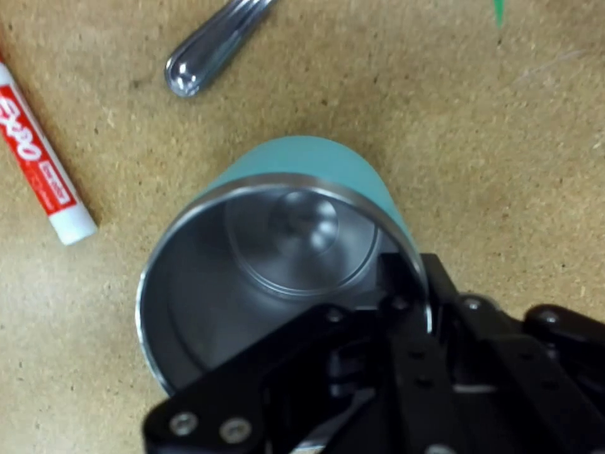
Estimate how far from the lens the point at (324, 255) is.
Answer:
Close to 9.6 inches.
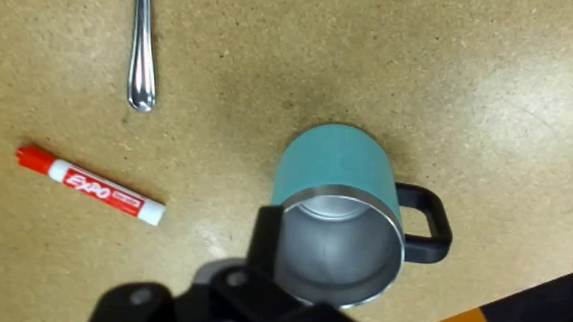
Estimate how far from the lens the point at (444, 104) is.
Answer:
Close to 16.3 inches.
